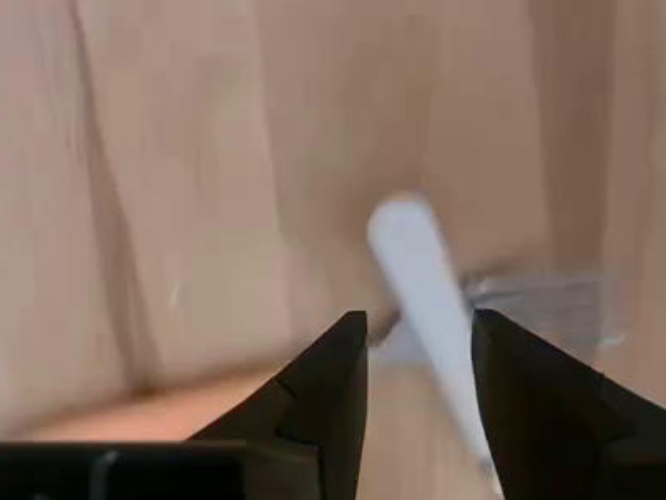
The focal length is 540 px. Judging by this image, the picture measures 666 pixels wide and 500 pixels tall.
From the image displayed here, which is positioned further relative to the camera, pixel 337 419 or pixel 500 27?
pixel 500 27

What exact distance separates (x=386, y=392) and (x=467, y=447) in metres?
0.033

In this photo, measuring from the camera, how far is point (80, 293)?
16.9cm

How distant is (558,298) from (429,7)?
90mm

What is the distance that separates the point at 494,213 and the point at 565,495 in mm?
96

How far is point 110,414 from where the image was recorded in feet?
0.589

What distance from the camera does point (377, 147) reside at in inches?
5.79

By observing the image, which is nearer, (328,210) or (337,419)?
(337,419)

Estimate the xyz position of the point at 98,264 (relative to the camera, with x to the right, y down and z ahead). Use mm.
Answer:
(-69, 4, 166)

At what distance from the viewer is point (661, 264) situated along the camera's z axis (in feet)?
0.489

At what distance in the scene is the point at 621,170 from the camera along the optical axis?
14.2 cm

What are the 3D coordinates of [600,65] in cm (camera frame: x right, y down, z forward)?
(7.0, -4.8, 13.5)

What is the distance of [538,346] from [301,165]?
88mm

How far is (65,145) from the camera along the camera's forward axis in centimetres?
15.5

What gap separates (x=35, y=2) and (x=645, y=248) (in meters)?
0.179

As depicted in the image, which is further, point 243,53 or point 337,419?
point 243,53

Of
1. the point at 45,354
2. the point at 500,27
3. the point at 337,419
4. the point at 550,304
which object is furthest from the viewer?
the point at 45,354

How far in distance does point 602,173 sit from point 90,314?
6.17 inches

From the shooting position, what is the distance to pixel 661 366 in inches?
6.24

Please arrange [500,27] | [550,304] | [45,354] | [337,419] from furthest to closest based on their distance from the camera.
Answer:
[45,354] > [550,304] > [500,27] > [337,419]

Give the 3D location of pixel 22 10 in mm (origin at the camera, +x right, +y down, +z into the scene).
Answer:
(-81, -63, 145)

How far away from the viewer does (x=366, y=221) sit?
0.154 metres

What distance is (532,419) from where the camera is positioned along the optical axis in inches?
2.90
